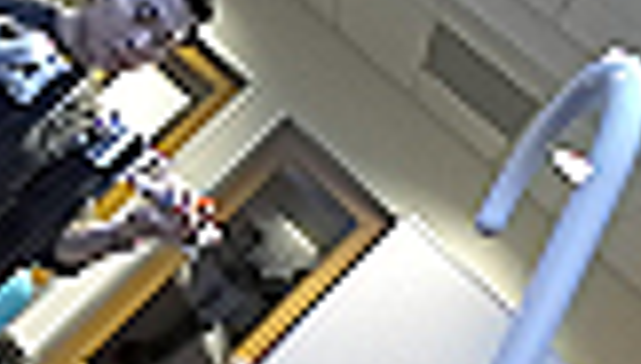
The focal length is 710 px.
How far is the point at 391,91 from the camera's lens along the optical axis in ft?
14.156

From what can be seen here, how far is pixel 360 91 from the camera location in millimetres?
4276

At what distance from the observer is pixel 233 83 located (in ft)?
14.231

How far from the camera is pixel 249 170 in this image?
13.715 feet

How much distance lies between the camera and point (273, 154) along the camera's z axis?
13.791ft

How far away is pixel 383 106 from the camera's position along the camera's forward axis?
14.090 feet

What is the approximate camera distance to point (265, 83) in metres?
4.305
